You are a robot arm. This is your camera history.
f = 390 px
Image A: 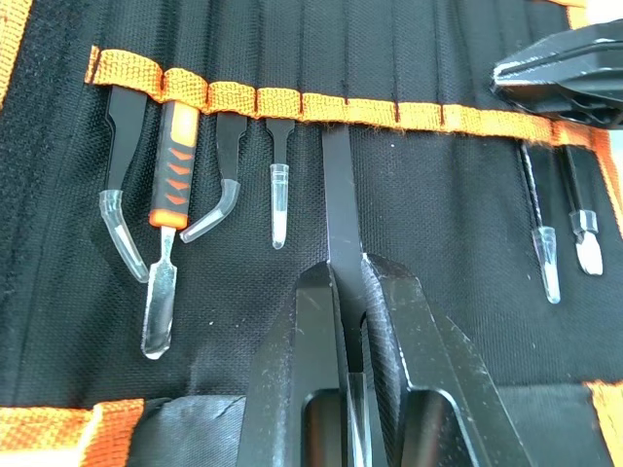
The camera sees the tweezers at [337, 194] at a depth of 0.114 m.
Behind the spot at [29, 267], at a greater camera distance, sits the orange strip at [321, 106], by 0.032 m.
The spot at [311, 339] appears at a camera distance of 0.067 m.
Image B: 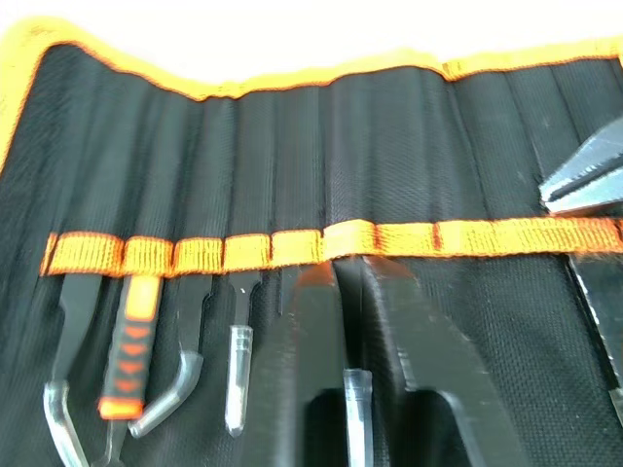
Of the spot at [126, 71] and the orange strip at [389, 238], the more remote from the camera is the spot at [126, 71].
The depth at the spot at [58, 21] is 0.121 m.
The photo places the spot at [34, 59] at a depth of 0.113 m.
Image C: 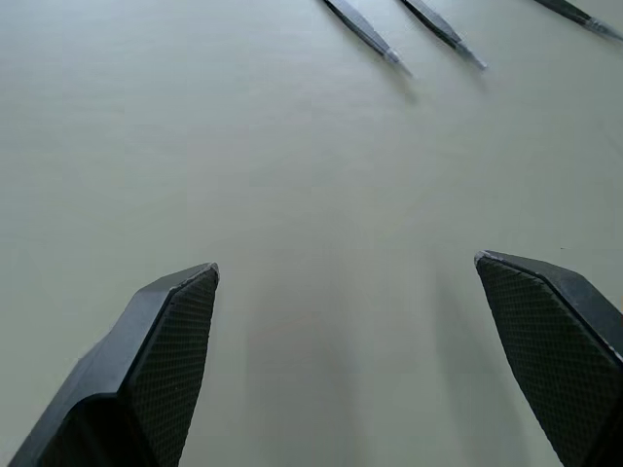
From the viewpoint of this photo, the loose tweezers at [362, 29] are 0.198 m away.
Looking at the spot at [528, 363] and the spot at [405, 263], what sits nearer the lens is the spot at [528, 363].
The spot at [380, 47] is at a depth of 0.190 m.
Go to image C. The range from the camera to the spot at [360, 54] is 0.189 m.
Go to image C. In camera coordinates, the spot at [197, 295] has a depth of 0.084 m.
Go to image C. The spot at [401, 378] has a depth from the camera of 0.107 m.
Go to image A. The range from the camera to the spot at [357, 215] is 0.110 m.
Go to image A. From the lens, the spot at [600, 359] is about 0.122 m away.
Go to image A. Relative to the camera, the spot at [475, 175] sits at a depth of 0.129 m.
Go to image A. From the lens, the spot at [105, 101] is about 0.106 m away.
